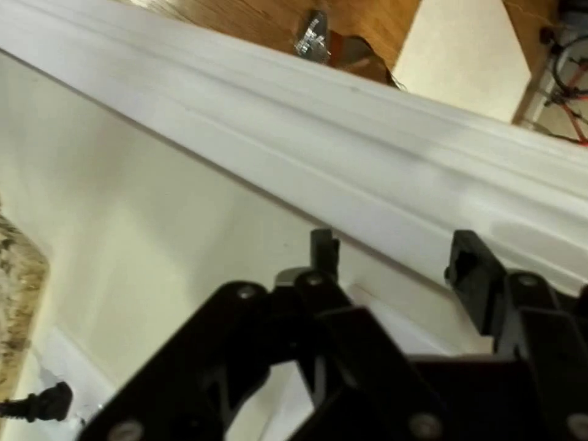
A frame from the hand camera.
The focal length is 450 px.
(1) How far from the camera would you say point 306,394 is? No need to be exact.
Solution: The depth is 0.23 m.
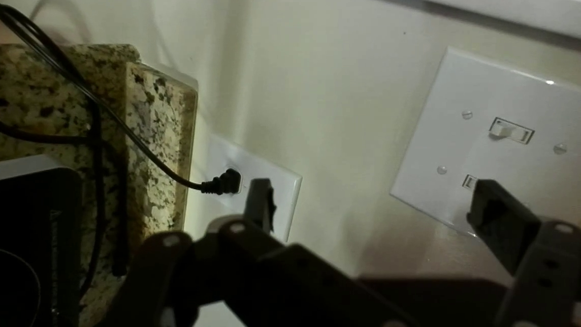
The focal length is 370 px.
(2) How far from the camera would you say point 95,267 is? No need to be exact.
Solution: The depth is 0.51 m.
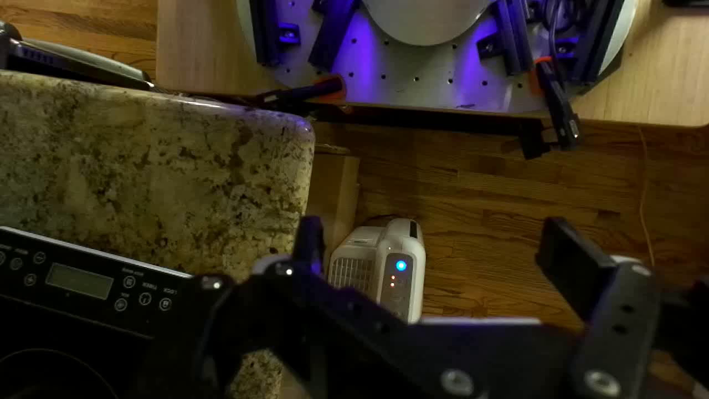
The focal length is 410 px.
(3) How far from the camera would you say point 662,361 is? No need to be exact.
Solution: The depth is 1.32 m.
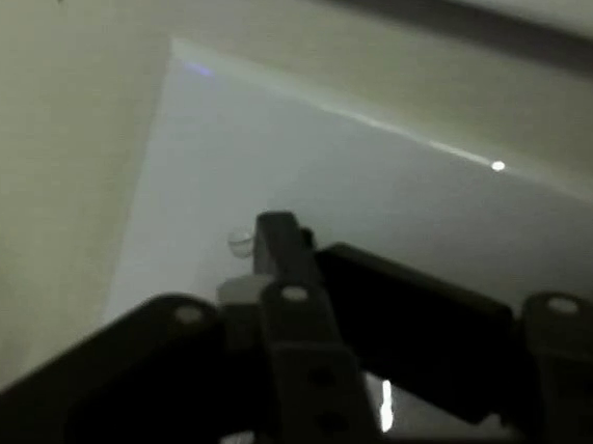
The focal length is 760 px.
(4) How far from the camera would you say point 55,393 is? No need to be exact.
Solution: The depth is 0.10 m.
